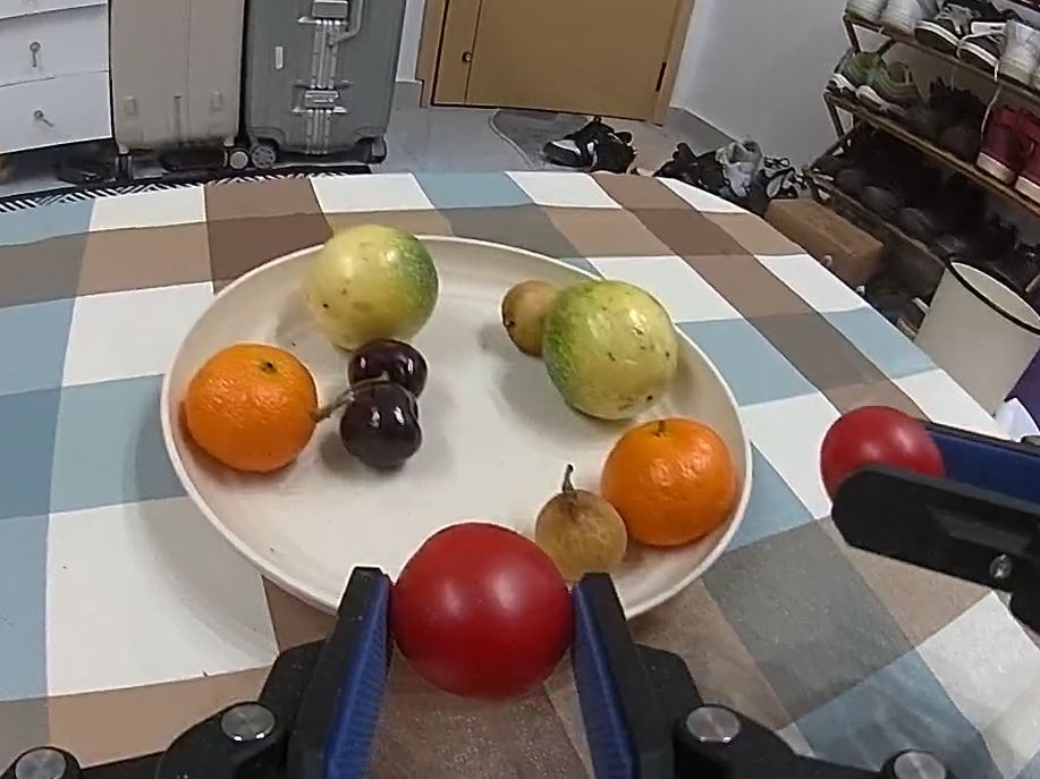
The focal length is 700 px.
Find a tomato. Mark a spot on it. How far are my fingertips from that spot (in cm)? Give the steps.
Where the fingertips would meet: at (478, 591), depth: about 13.1 cm
Tomato: at (483, 611), depth: about 10.9 cm
Forward = object depth - fingertip depth = 10.9 - 13.1 = -2.2 cm
Right of the fingertips: about 0.1 cm
Down from the fingertips: about -0.2 cm
Distance = sqrt(forward^2 + right^2 + down^2) = sqrt((-2.2)^2 + 0.1^2 + (-0.2)^2) = 2.2 cm
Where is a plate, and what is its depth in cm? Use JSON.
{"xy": [501, 438], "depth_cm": 24.6}
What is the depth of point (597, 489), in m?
0.233
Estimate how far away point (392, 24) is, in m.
1.339
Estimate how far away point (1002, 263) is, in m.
1.133
